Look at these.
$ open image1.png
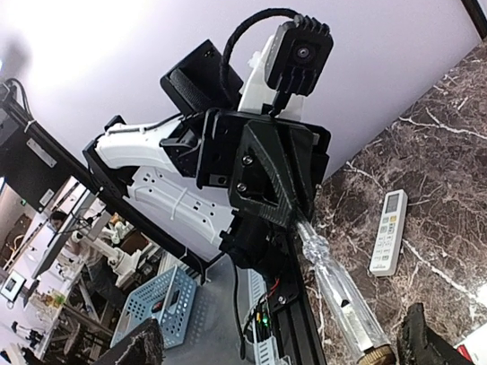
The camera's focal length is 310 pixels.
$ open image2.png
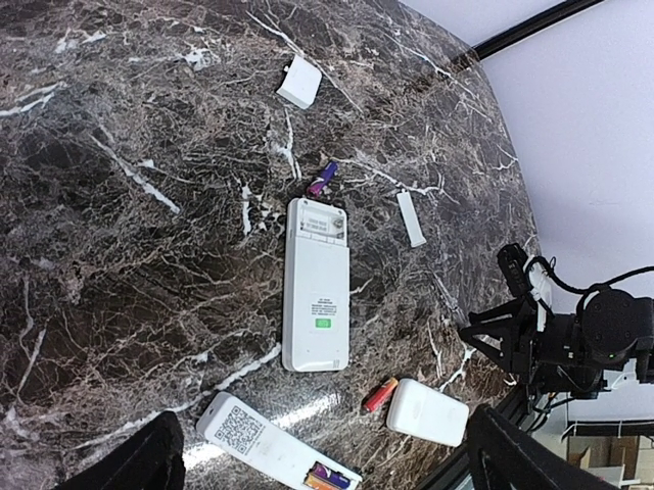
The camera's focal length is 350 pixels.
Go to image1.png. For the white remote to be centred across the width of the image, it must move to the left.
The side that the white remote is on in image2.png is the left.
